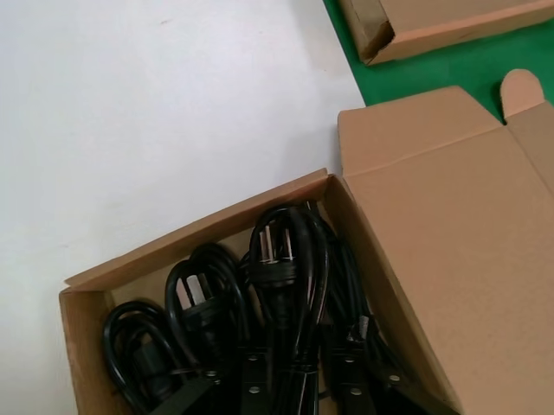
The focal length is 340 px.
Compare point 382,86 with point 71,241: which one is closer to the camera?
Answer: Point 71,241
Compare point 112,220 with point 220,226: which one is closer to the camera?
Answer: Point 220,226
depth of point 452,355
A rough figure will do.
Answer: About 8 in
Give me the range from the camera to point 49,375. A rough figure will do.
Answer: About 9 in
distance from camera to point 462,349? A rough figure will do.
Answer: About 8 in
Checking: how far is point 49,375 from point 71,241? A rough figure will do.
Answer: About 4 in
